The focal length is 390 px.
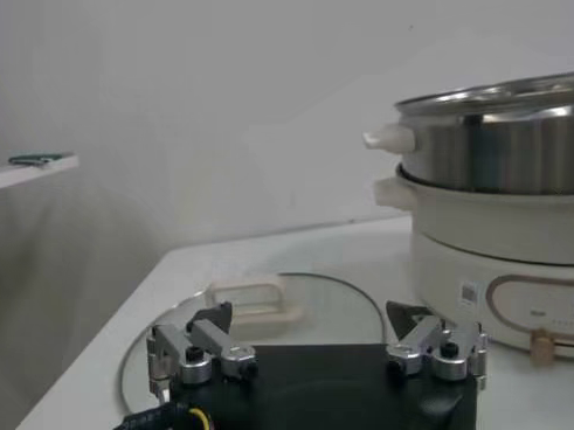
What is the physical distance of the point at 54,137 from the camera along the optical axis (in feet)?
2.334

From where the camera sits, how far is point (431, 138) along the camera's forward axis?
337 millimetres

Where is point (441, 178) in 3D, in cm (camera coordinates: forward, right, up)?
(33.9, 13.7, 3.3)

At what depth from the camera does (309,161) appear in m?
0.708

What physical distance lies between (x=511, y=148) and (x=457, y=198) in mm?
59

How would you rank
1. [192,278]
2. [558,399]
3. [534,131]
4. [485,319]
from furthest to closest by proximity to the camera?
[192,278] → [485,319] → [558,399] → [534,131]

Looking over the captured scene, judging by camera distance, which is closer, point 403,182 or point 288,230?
point 403,182

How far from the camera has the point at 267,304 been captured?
41.7 centimetres

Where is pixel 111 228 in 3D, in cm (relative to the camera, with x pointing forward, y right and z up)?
(75.9, -34.7, -2.7)

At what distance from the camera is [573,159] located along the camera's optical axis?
0.855 feet

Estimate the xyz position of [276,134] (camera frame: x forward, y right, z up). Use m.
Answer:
(0.696, -0.019, 0.144)

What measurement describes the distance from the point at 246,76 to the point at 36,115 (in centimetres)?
39.2

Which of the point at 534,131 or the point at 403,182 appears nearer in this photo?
the point at 534,131

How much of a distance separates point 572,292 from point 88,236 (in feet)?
2.553

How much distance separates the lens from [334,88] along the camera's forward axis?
669 millimetres

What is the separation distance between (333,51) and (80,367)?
1.931 ft

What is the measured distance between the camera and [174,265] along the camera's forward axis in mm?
672

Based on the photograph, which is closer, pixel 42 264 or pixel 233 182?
pixel 233 182

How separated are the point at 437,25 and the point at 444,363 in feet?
2.090

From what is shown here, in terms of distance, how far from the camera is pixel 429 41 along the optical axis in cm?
64.0

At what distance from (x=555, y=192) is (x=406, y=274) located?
259 millimetres

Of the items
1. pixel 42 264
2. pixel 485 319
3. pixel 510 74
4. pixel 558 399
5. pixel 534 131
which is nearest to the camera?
pixel 534 131

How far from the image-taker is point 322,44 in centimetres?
64.9
